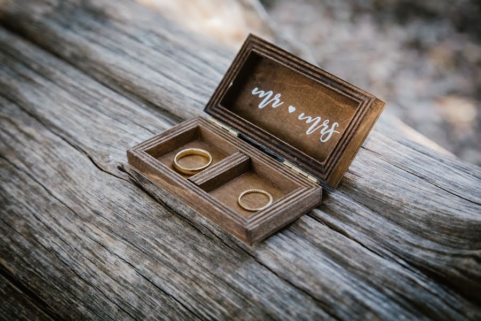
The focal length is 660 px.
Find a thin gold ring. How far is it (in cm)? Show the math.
Location: (191, 153)
Edge pixels: (173, 165), (211, 155)
Apparent span = √((211 − 173)² + (165 − 155)²) = 39 px
Physical span ≈ 2.1 cm
Distance from the camera = focal length × physical span / apparent span = 660 × 2.1 / 39 = 35.5 cm
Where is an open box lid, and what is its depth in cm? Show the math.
Location: (294, 109)
Edge pixels: (225, 74), (361, 143)
Apparent span = √((361 − 225)² + (143 − 74)²) = 153 px
Physical span ≈ 8.2 cm
Distance from the camera = focal length × physical span / apparent span = 660 × 8.2 / 153 = 35.4 cm
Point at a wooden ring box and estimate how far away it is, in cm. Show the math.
Location: (264, 142)
Edge pixels: (165, 189), (366, 92)
Apparent span = √((366 − 165)² + (189 − 92)²) = 223 px
Physical span ≈ 11.8 cm
Distance from the camera = focal length × physical span / apparent span = 660 × 11.8 / 223 = 34.9 cm
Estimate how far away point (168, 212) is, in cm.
34.3
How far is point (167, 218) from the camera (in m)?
0.340
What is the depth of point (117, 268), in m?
0.326
